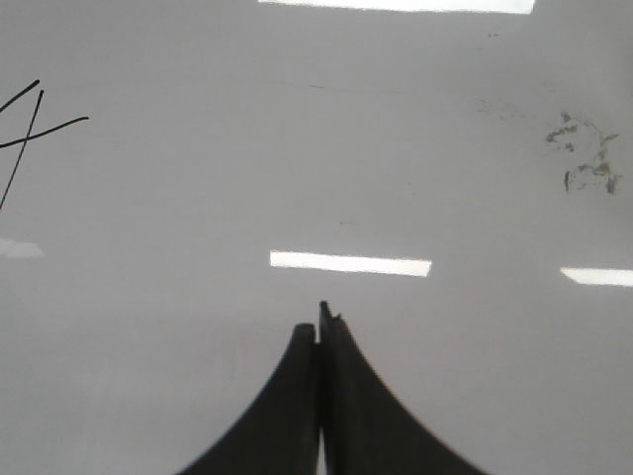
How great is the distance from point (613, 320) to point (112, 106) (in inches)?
14.89

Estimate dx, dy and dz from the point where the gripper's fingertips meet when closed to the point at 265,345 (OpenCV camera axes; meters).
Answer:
(-0.035, 0.049, 0.213)

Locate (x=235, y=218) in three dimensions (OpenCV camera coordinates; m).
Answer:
(-0.054, -0.006, 0.341)

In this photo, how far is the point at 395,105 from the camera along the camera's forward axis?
35.2cm

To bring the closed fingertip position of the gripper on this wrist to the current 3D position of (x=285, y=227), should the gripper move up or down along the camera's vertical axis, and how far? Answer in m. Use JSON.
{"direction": "up", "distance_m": 0.031}

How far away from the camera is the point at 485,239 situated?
33.9cm

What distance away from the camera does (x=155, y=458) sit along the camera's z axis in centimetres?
31.9

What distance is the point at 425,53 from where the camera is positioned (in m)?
0.36

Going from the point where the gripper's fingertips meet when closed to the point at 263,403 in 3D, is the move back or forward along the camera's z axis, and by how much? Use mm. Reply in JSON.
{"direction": "back", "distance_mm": 37}

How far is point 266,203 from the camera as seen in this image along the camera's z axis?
0.34 m

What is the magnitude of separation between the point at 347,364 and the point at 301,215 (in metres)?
0.25

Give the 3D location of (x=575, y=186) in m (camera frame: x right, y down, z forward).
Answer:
(0.183, -0.028, 0.343)

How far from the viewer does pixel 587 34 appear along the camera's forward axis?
35.7 centimetres

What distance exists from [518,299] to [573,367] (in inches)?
2.20

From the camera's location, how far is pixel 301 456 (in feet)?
0.21

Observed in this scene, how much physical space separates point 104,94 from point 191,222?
0.11m

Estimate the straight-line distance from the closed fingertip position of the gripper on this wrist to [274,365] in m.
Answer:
0.22

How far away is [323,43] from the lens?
14.10 inches

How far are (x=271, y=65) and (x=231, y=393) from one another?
9.10 inches

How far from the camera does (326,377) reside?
0.289 feet

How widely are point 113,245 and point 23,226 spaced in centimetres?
6.4

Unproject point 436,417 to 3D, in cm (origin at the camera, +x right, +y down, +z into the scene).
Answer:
(8.1, 12.6, 32.4)
